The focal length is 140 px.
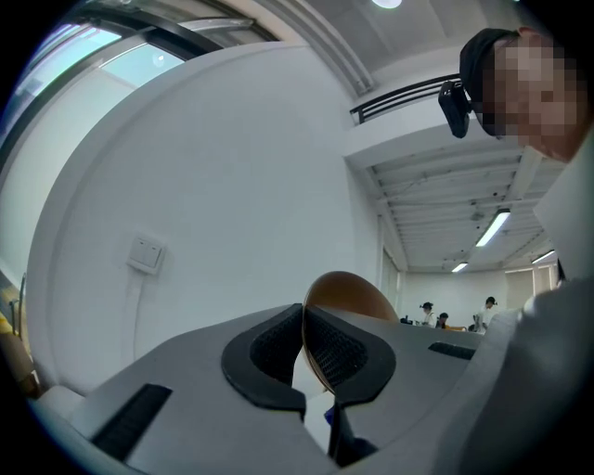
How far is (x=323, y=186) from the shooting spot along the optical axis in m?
0.841

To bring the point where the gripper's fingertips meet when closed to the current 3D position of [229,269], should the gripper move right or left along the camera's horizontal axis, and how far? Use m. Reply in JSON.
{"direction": "left", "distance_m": 0.235}

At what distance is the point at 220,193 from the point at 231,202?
1.89 inches

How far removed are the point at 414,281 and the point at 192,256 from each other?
19.472 feet

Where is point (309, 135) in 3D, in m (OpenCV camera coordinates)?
(0.063, -0.647, 0.786)

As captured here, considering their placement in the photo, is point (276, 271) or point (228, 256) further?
point (276, 271)

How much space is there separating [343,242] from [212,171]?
874 mm

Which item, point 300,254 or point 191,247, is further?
point 300,254

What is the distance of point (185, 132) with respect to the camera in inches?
12.57

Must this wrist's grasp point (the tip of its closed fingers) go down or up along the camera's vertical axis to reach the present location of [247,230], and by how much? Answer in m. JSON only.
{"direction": "up", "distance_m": 0.075}

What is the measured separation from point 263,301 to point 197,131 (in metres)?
0.660

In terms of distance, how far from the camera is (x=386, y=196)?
1726 mm

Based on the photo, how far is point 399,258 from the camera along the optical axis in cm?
323.8

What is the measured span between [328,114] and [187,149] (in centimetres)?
127.3

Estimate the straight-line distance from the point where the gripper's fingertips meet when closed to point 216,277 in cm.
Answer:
39.3

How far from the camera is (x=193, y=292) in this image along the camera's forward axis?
335 mm

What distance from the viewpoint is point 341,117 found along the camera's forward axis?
50.35 inches

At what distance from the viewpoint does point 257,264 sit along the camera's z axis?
496mm

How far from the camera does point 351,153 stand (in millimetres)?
1083

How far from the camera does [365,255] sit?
1.301m

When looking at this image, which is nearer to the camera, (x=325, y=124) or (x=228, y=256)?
(x=228, y=256)

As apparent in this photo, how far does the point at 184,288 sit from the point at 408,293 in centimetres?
577.5

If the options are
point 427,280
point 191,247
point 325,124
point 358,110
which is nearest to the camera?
point 191,247

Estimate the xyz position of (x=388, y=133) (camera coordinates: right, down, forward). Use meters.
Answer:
(0.715, -0.837, 0.868)

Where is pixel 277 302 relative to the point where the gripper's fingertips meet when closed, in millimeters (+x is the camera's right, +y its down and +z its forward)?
(-100, 217, 427)

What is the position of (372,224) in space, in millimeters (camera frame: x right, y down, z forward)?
(872, -140, 1567)

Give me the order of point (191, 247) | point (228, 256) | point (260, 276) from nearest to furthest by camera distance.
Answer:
point (191, 247) < point (228, 256) < point (260, 276)
